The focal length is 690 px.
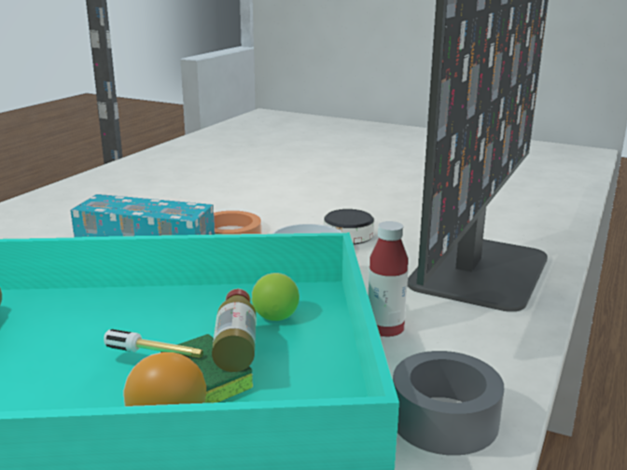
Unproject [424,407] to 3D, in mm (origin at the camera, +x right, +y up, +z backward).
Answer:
(103, -161, -646)

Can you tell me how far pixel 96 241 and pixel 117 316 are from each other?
11.5cm

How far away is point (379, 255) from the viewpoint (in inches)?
32.52

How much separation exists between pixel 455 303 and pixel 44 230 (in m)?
0.693

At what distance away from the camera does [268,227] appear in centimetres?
119.8

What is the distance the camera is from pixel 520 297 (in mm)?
934

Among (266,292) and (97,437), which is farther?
(266,292)

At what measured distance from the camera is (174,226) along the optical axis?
1036 millimetres

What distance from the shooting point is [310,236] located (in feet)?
3.166

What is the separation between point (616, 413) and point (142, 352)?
5.808 ft

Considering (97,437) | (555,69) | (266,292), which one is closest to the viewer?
(97,437)

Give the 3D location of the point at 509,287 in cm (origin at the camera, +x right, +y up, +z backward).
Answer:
(27.5, -7.4, -96.3)

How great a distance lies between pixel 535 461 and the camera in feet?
2.128

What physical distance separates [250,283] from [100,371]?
0.873ft

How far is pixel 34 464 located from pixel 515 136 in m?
0.811

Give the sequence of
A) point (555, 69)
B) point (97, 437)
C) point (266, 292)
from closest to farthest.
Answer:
1. point (97, 437)
2. point (266, 292)
3. point (555, 69)

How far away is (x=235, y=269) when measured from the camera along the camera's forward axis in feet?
3.205

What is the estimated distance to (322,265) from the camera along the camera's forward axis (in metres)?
0.983

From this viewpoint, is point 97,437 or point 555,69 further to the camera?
point 555,69

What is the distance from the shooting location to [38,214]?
1251 mm

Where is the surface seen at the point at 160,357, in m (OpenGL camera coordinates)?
(-0.145, -0.117, -0.666)

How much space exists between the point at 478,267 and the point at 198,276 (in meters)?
0.409
